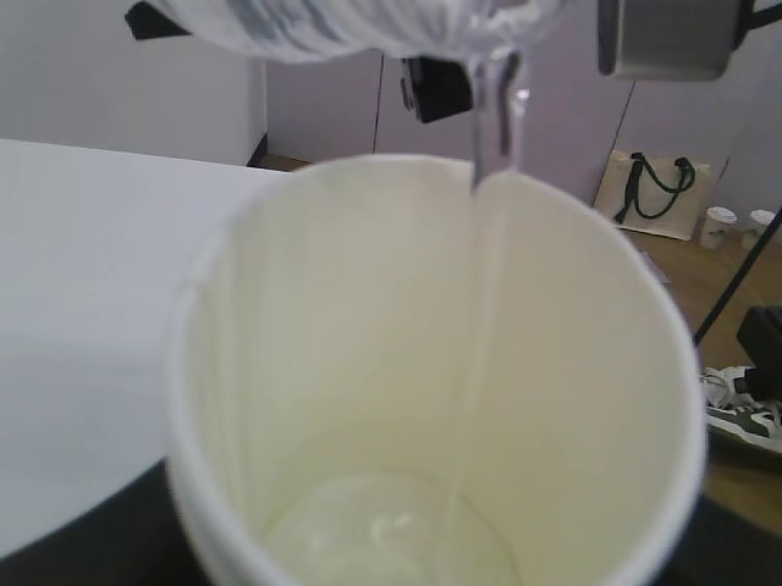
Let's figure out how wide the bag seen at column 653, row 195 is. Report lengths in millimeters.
Somewhere near 355 mm.
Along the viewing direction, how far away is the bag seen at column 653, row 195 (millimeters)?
About 2158 mm from the camera.
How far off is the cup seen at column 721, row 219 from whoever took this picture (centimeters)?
211.2 cm, roughly.
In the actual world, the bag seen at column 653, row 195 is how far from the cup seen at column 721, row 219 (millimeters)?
Best guess: 238 mm.
